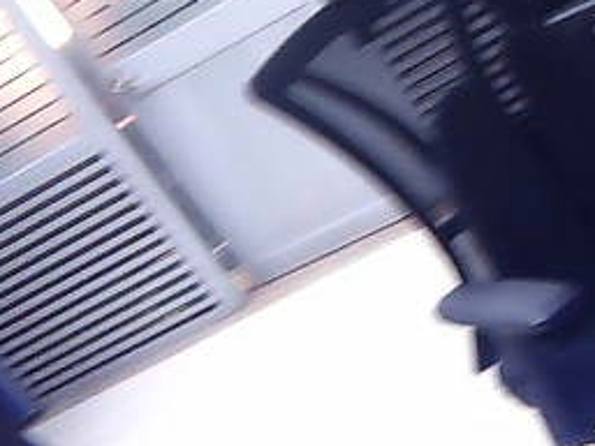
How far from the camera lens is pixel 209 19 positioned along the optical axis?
3.527 meters

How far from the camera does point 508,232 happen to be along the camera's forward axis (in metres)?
1.471

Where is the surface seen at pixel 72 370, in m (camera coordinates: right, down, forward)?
(-0.834, 0.564, 4.179)

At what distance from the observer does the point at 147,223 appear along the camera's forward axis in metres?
3.843

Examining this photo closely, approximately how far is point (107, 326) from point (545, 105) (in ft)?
9.195

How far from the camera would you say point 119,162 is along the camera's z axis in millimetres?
3760

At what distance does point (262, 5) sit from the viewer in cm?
346.7

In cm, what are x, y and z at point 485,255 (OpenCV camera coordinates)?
(26.2, 4.5, 146.7)

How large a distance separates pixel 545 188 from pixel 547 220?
0.053 metres

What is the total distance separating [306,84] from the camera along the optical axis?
151.8 cm

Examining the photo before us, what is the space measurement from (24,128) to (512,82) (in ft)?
8.347

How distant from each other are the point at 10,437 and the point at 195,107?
3.223 metres

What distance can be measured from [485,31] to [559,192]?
1.225ft

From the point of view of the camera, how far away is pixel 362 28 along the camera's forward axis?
161.2cm

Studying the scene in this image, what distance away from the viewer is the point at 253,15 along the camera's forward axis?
348.6 cm

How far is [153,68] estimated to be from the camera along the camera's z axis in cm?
364.6

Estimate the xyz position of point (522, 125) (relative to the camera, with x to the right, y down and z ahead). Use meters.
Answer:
(0.331, -0.147, 1.547)
